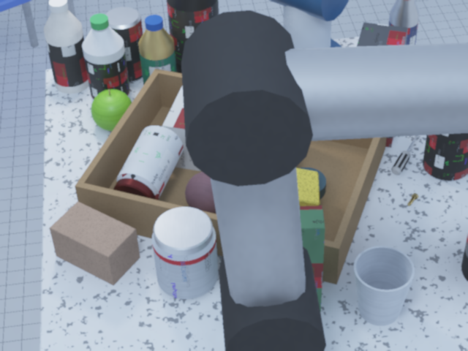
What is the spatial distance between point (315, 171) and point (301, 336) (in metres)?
0.453

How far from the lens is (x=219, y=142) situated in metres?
0.799

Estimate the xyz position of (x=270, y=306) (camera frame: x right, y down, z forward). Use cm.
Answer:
(3.9, 13.8, 98.3)

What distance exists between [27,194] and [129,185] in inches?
57.73

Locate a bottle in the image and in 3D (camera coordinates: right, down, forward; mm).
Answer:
[156,47], at (-130, -212, 1552)

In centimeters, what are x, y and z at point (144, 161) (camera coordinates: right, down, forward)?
(-13.2, -2.1, 137.6)

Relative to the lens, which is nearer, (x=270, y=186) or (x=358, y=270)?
(x=270, y=186)

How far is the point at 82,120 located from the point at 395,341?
0.671 m

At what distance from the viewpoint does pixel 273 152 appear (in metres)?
0.812

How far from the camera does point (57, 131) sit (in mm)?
1575

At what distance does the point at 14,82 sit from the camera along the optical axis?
3142mm

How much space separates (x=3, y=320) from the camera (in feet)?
7.894

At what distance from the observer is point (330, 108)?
81.7 cm

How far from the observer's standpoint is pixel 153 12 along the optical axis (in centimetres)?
342.5

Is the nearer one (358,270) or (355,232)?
(358,270)

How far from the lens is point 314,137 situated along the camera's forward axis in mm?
839

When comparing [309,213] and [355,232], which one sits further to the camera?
[355,232]

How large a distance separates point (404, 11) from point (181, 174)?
1.570 ft
